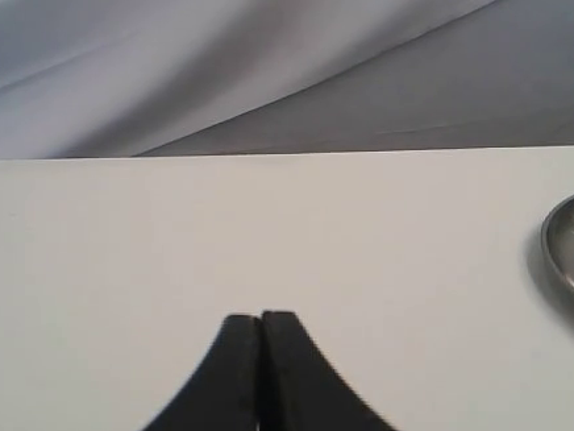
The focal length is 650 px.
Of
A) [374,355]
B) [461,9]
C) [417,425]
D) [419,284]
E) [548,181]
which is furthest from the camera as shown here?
[461,9]

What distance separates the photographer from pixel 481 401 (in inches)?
14.88

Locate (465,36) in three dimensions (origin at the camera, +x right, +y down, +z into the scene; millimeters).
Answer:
(284, -286, 1057)

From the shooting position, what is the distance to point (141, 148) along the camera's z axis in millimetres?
1121

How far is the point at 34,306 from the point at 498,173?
17.07 inches

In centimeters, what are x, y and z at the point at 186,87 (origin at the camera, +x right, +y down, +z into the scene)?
(-16.7, -21.2, 106.8)

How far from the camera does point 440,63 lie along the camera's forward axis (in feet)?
3.523

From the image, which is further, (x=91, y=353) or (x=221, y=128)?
(x=221, y=128)

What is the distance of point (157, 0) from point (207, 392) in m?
0.994

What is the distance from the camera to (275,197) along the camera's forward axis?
0.611 m

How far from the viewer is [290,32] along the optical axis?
103.0cm

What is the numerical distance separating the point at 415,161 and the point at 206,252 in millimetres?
254

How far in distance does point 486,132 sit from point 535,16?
19.6 cm

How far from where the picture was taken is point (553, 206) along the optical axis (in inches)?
22.52

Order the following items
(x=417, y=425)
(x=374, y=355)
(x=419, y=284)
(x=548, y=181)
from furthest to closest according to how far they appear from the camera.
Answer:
1. (x=548, y=181)
2. (x=419, y=284)
3. (x=374, y=355)
4. (x=417, y=425)

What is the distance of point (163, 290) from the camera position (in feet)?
1.593

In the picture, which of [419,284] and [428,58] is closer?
[419,284]

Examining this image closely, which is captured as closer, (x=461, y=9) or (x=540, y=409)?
(x=540, y=409)

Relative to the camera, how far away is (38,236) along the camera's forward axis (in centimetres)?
56.6

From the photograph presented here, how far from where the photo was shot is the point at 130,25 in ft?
3.327

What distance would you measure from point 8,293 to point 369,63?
0.739 m

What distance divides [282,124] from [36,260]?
64.4 centimetres

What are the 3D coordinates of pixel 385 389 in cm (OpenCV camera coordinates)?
(5.8, 10.3, 38.8)
